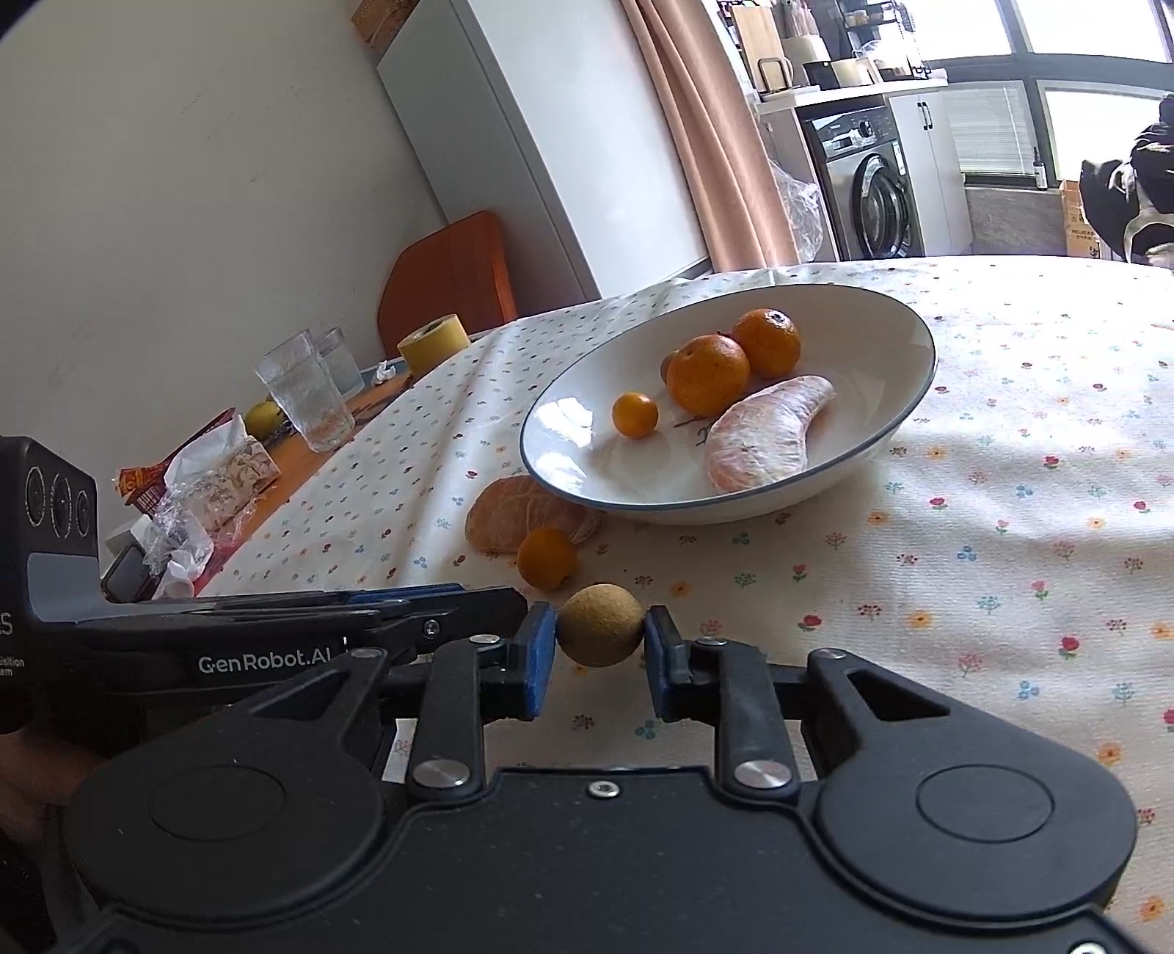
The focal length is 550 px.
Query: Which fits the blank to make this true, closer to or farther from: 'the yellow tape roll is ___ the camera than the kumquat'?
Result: farther from
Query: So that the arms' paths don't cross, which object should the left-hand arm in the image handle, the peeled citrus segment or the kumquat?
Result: the kumquat
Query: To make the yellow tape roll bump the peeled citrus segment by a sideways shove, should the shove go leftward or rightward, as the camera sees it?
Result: rightward
